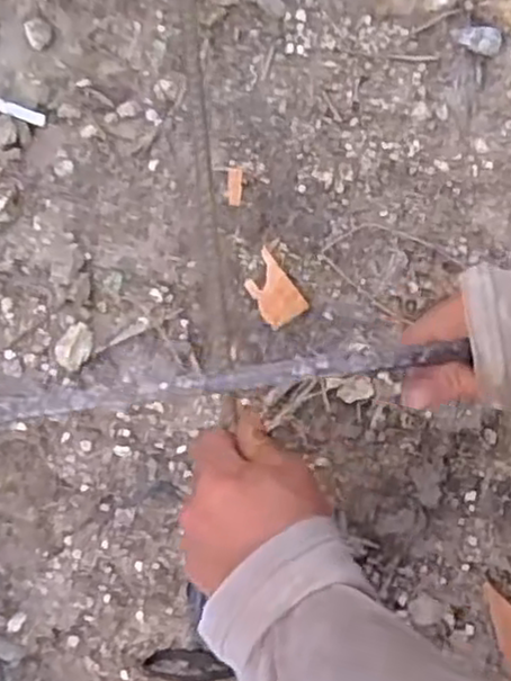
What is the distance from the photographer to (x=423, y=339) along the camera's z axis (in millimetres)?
415

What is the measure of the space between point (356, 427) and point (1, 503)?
0.890 ft

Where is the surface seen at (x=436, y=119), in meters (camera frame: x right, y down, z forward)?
(0.142, -0.173, 0.589)

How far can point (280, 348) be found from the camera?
1.916ft

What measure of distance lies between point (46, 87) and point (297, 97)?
0.193 m

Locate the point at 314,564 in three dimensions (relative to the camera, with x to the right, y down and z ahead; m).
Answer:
(0.033, 0.118, 0.414)

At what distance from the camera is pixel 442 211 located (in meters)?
0.580

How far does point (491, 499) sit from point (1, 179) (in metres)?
0.442

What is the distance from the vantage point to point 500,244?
569 millimetres

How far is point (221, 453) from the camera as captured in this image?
0.470 meters

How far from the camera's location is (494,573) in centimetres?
57.6

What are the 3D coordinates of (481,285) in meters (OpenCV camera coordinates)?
(0.122, -0.030, 0.403)

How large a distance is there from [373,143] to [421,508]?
0.927ft

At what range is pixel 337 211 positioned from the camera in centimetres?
59.3

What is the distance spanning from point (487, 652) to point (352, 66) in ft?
1.526

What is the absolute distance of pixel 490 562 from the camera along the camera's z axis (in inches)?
22.67

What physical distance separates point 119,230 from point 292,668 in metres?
0.352

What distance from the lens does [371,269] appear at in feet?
1.927
